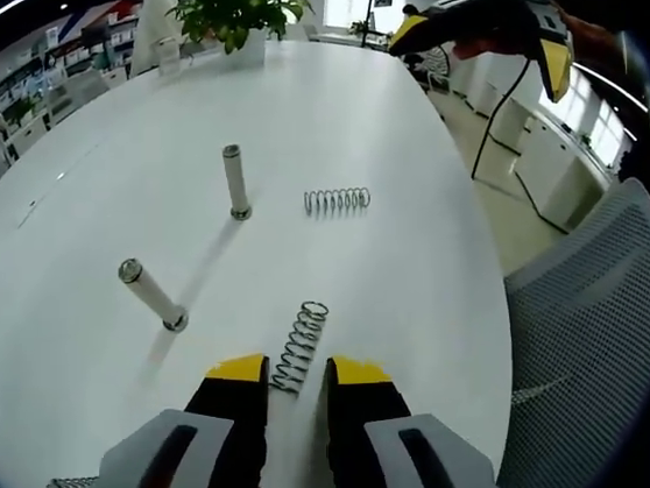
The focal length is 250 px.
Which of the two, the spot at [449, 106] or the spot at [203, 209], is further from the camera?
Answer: the spot at [449, 106]
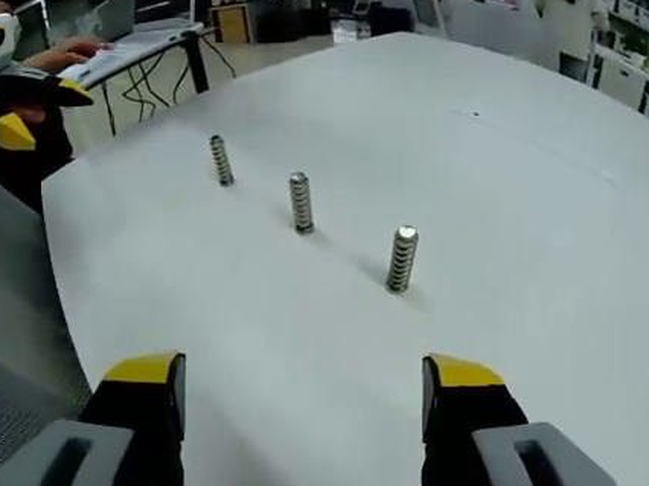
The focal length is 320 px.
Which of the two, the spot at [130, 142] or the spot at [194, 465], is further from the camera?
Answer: the spot at [130, 142]
